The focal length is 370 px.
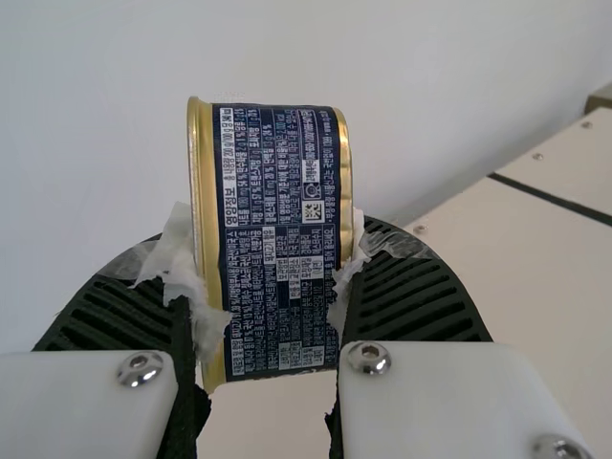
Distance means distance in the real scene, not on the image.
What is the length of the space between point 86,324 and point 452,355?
0.08m

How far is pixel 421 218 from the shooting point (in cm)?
46.3

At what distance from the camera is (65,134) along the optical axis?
0.911ft

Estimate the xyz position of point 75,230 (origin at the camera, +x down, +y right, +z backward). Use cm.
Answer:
(0.6, -19.6, -31.4)

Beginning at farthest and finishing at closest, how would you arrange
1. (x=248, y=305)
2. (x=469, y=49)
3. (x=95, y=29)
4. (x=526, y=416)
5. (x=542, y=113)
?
(x=542, y=113) → (x=469, y=49) → (x=95, y=29) → (x=248, y=305) → (x=526, y=416)

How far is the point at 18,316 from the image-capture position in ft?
1.06

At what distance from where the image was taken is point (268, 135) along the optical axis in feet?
0.34

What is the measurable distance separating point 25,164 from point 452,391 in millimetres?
322

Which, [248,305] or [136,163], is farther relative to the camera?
[136,163]

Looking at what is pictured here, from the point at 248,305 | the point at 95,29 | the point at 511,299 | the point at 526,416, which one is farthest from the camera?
the point at 511,299

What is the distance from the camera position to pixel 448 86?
1.520 feet

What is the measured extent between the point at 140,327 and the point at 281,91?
31.0 cm

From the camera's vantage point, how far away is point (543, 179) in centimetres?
48.8

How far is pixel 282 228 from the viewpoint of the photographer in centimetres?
10.5

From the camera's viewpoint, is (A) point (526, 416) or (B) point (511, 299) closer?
(A) point (526, 416)

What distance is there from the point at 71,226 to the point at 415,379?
0.33 m

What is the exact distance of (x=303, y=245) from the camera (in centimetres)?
10.7

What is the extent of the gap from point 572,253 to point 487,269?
94 millimetres

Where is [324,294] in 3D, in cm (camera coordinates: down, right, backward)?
(2.1, 0.5, -11.0)

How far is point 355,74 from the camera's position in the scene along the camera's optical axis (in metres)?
0.39

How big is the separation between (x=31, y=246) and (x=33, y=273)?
0.03 meters

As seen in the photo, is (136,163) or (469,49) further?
(469,49)

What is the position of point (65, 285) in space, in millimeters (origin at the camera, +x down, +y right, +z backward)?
(55, -216, -332)
